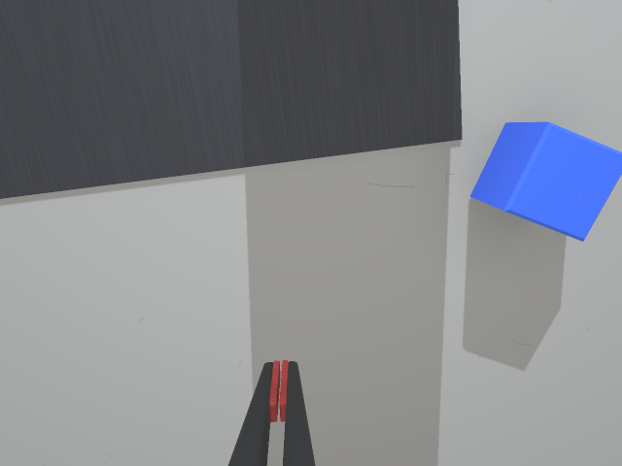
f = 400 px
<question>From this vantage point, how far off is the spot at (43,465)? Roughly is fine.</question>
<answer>The spot at (43,465) sits about 8 inches away.</answer>
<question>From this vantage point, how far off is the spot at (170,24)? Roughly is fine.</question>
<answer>The spot at (170,24) sits about 6 inches away.</answer>
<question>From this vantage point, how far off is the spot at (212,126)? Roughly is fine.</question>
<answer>The spot at (212,126) sits about 7 inches away.</answer>
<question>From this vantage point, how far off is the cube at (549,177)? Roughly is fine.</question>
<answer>The cube at (549,177) sits about 6 inches away.</answer>
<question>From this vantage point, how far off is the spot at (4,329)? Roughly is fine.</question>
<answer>The spot at (4,329) sits about 8 inches away.</answer>
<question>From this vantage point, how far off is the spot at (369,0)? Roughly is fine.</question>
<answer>The spot at (369,0) sits about 6 inches away.</answer>
